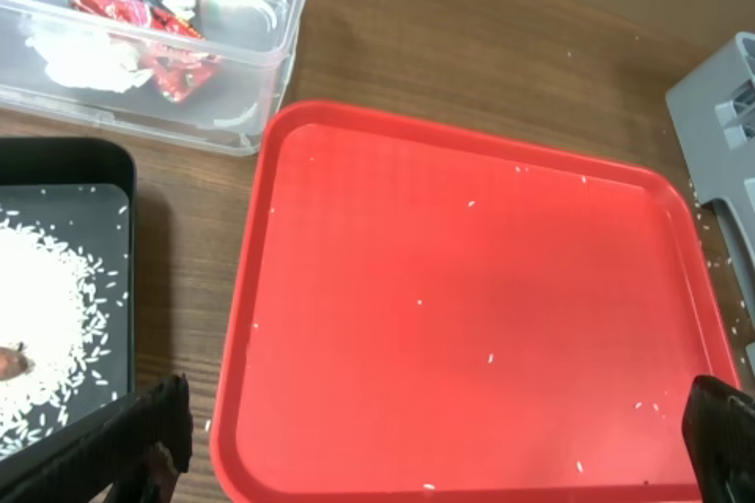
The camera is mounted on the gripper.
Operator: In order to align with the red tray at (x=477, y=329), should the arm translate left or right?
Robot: The answer is right.
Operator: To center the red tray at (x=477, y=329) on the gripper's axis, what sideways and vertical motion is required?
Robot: It's 2.7 cm right and 17.0 cm down.
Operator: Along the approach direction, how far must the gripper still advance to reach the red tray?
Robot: Approximately 24.0 cm.
